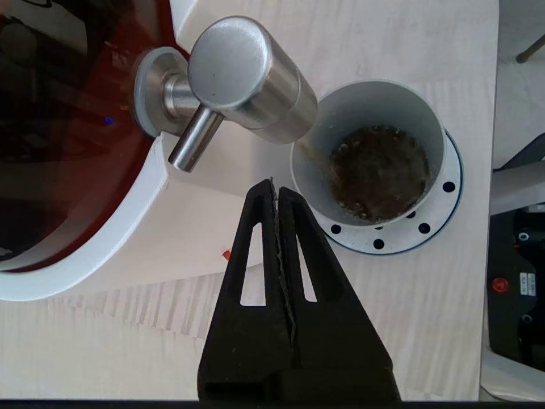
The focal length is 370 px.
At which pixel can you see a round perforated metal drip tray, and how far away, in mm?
[434,213], 280 mm

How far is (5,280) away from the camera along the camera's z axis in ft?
0.536

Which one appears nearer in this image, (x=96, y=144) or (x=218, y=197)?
(x=96, y=144)

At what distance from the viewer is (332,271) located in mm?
95

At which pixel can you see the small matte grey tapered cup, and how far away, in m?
(367, 165), 0.255 m

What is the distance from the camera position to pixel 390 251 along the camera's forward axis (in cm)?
28.9

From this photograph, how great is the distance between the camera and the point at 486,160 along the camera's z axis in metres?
0.314

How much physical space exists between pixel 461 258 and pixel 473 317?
47mm

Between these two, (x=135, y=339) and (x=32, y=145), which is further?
(x=135, y=339)

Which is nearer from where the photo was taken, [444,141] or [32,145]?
[32,145]

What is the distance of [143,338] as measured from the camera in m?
0.420

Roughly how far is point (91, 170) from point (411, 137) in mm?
186

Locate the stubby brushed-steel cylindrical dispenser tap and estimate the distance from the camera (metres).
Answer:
[243,76], 0.094 metres

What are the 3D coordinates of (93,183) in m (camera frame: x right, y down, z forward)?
(-0.067, -0.008, 0.133)

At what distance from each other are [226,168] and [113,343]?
0.359m

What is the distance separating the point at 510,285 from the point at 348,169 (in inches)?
26.44

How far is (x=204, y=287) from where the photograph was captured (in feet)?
1.306

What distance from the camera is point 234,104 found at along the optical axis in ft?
0.313

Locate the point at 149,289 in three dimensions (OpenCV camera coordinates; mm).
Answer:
(-145, 100, 423)

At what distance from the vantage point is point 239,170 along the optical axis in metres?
0.197
